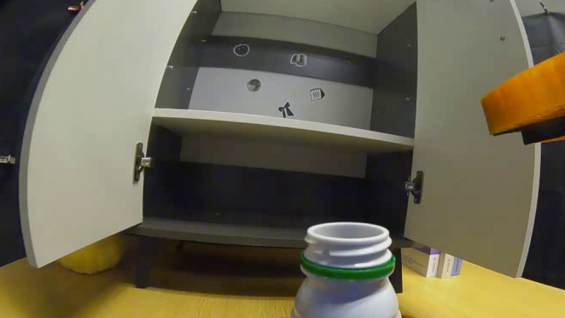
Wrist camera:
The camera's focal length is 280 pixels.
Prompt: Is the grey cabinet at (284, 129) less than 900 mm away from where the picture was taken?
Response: Yes

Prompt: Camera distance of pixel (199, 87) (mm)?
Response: The distance from the camera to pixel (199, 87) is 701 mm.

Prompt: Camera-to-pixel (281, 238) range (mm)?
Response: From the viewpoint of this photo, pixel (281, 238) is 402 mm away.

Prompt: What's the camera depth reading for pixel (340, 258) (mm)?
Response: Pixel (340, 258) sits 83 mm from the camera.

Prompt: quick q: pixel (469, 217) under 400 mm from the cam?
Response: Yes

